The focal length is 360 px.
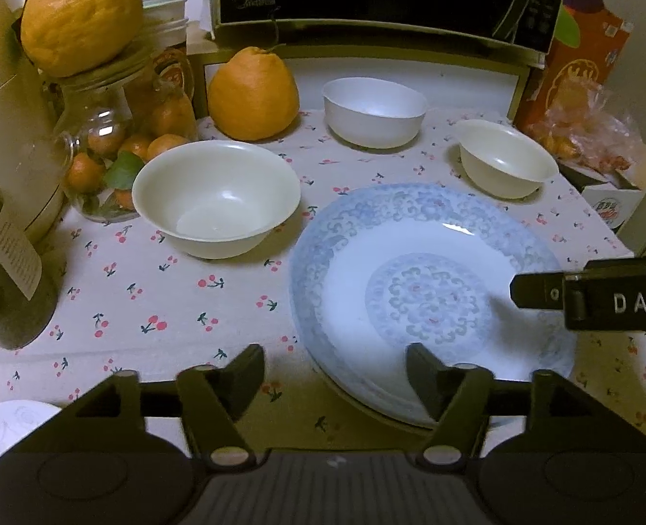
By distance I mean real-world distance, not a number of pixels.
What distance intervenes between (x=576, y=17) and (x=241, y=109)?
0.593 meters

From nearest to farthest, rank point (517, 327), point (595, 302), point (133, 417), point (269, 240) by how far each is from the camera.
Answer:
point (133, 417) < point (595, 302) < point (517, 327) < point (269, 240)

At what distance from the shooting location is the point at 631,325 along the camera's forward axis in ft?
0.333

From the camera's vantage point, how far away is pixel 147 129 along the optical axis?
27.2 centimetres

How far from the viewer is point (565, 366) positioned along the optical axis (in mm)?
152

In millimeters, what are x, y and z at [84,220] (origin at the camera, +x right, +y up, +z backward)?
(-208, 37, -264)

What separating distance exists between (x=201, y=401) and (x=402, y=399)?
4.44 inches

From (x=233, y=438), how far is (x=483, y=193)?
329 mm

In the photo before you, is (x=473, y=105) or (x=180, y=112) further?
(x=473, y=105)

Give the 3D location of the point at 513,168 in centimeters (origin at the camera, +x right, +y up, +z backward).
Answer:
(20.6, 10.3, -34.3)

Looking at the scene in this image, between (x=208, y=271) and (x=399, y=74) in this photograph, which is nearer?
(x=208, y=271)

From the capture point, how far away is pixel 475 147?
13.51 inches

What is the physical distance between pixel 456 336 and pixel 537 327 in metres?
0.054

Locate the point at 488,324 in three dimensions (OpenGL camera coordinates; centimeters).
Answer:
(10.1, -3.8, -20.2)

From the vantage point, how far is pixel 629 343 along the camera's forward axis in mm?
208

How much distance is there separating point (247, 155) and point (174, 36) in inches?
6.68

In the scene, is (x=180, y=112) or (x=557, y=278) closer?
(x=557, y=278)

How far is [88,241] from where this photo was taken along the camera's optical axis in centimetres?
24.7

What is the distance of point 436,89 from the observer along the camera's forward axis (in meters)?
0.451

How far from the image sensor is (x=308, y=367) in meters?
0.194

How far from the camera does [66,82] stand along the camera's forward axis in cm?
18.8

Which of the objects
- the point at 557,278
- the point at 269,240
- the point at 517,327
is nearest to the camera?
the point at 557,278

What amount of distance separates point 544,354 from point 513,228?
9.8 centimetres
